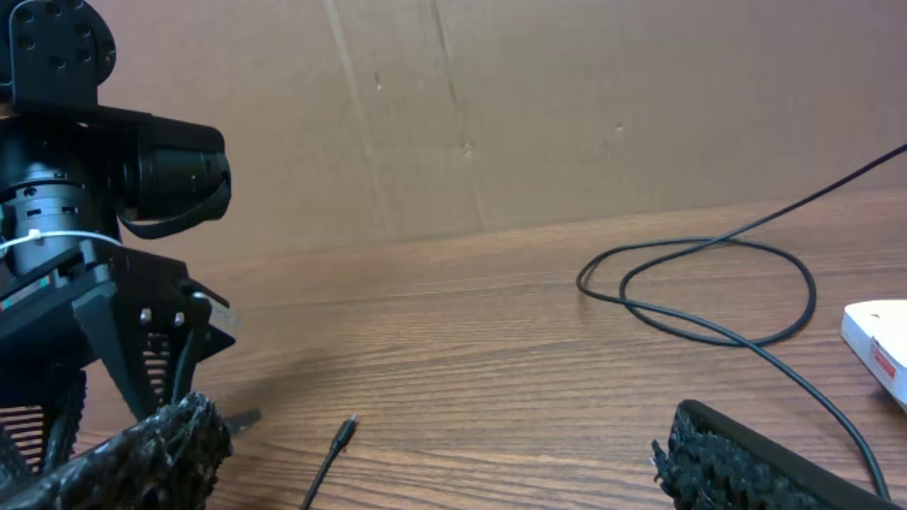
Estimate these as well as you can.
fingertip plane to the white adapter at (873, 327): 6.7 inches
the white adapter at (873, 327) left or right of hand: right
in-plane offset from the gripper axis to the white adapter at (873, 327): right 10.4 inches / down 3.5 inches
